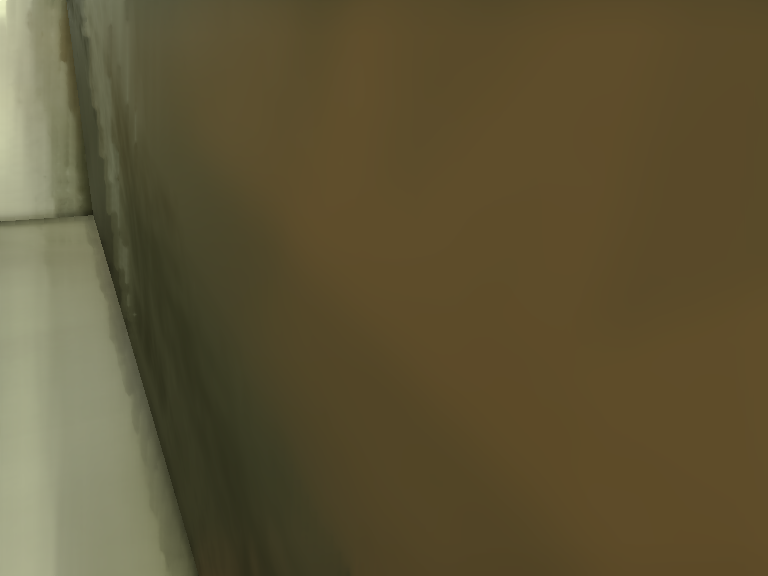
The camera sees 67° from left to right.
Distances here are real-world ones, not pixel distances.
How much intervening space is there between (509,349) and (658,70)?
0.143 feet

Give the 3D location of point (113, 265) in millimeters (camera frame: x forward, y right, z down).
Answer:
(781, -364, -30)

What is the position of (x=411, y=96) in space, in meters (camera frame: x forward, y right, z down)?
(0.103, 0.005, -0.034)

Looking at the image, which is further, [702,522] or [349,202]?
[349,202]

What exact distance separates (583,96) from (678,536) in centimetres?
5.3

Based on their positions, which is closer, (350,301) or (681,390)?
(681,390)

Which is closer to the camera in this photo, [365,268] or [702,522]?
[702,522]

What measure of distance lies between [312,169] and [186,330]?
8.92 inches

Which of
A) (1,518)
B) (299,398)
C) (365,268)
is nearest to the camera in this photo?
(365,268)

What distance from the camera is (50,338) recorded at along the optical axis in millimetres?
697

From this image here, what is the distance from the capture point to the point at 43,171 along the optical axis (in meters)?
0.979

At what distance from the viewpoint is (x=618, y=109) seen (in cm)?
6.6

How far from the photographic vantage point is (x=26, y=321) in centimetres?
72.4

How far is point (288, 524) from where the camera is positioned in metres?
0.208

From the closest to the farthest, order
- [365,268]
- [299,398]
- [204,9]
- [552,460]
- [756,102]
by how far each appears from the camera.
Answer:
1. [756,102]
2. [552,460]
3. [365,268]
4. [299,398]
5. [204,9]

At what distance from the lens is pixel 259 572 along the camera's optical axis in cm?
26.0

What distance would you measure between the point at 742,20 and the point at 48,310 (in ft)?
2.762

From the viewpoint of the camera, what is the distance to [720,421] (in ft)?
0.199

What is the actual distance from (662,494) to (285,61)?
13.2 centimetres

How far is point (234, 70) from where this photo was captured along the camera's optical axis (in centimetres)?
19.1

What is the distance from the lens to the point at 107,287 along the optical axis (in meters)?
0.821

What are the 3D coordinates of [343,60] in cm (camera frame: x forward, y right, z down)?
(12.3, -0.9, -4.8)

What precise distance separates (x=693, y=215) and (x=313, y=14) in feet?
0.339
